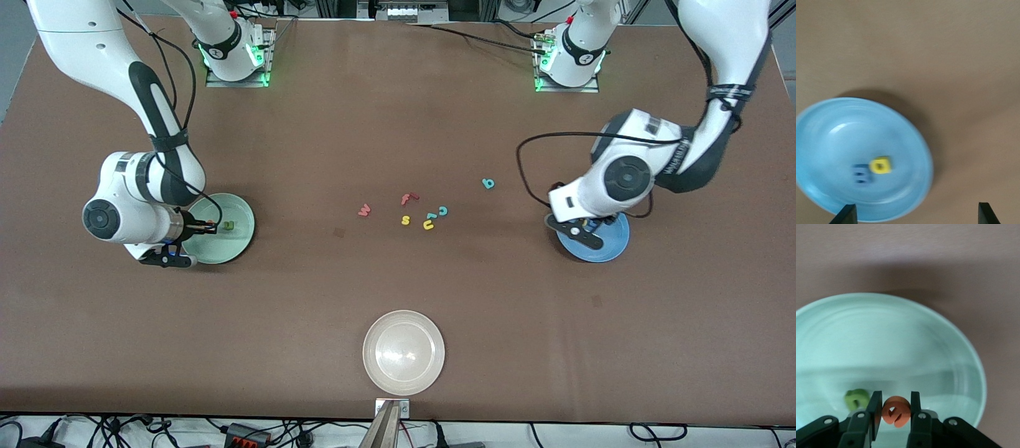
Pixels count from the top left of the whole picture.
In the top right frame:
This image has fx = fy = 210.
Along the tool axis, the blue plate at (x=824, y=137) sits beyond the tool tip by 0.121 m.
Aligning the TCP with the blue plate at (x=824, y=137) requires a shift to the left.
